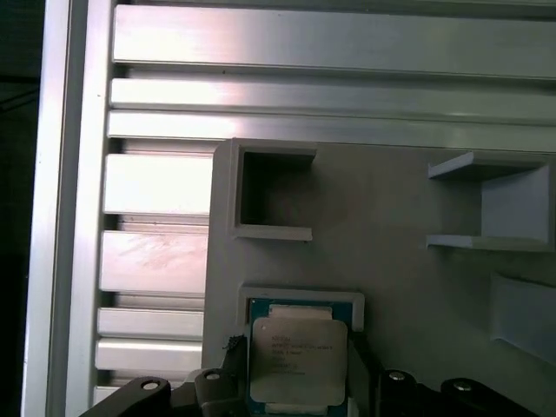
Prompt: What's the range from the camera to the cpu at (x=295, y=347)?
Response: The estimated depth of the cpu at (x=295, y=347) from the camera is 15 centimeters.

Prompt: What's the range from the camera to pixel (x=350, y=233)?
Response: The estimated depth of pixel (x=350, y=233) from the camera is 17 centimeters.

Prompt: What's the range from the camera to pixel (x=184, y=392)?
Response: The estimated depth of pixel (x=184, y=392) from the camera is 10 centimeters.

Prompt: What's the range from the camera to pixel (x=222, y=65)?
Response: The estimated depth of pixel (x=222, y=65) from the camera is 18 centimeters.

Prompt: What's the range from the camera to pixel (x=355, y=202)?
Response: The estimated depth of pixel (x=355, y=202) from the camera is 17 centimeters.

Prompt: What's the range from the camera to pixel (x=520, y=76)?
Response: The estimated depth of pixel (x=520, y=76) from the camera is 18 centimeters.

